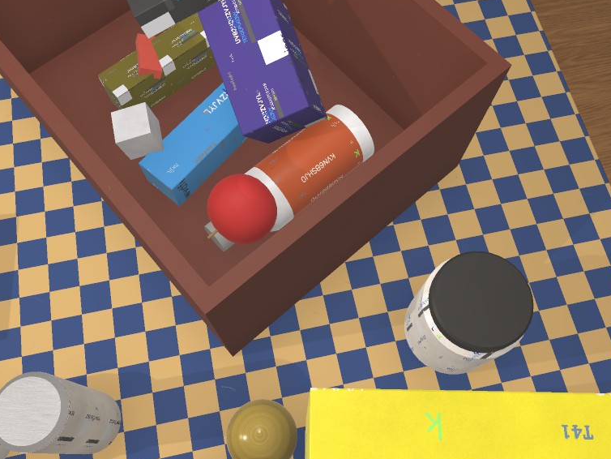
From the camera's viewpoint, is point (461, 313) closer in than the bottle seen at (310, 165)? True or false? -> True.
From the camera's viewpoint, is the box seen at (262, 65) closer in than point (442, 191)? True or false? -> True.
From the camera's viewpoint, is point (457, 7) closer in than the jar seen at (468, 312)? True or false? -> False.
From the camera's viewpoint, is point (257, 314) closer in than the block seen at (147, 57)? True or false? -> True.
Quick one: depth of point (566, 370)? Answer in a sentence. -> Point (566, 370) appears at a camera distance of 54.3 cm.
From this vantage point, how far off is point (69, 170)? Answer in a sentence. -> Measured from the camera, point (69, 170) is 61.2 cm away.
